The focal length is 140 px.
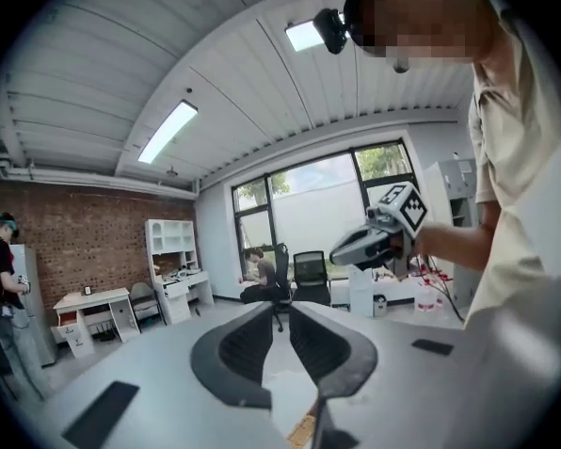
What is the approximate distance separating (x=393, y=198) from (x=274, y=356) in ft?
5.894

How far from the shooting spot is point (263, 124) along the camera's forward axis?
1.937 metres

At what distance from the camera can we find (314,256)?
2.154 meters

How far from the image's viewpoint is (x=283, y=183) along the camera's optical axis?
2869mm

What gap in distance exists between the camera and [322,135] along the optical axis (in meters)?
2.114

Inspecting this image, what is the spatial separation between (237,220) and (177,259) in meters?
1.672

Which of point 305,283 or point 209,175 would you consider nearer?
point 305,283

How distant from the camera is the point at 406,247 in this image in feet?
0.627

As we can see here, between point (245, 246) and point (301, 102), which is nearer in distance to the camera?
point (301, 102)

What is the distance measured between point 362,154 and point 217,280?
4054mm

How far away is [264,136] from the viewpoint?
2.235 meters

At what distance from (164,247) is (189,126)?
7.323ft

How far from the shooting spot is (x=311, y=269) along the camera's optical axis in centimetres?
208.4

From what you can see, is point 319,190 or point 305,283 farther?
point 319,190

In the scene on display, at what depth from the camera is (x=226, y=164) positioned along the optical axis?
2863 millimetres

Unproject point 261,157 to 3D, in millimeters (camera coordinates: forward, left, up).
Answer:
(2560, 362, 1270)

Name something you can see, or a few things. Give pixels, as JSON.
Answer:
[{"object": "box", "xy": [301, 433]}]

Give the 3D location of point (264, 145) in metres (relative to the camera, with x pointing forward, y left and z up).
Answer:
(2.479, 0.287, 1.482)
